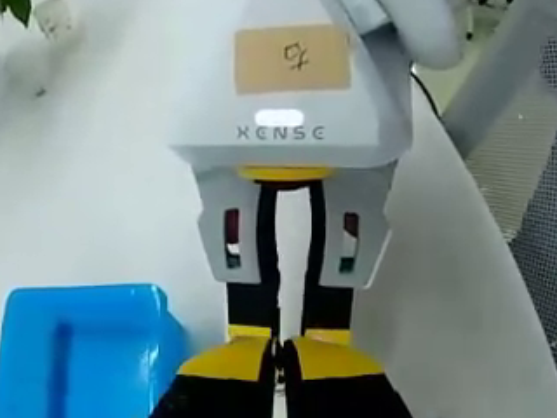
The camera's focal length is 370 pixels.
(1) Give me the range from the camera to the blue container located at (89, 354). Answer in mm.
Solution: 213 mm
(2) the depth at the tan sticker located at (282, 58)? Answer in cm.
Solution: 7.8 cm
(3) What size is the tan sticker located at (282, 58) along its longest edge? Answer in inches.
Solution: 1.0 in
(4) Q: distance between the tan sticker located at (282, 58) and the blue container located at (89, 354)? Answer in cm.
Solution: 24.5 cm
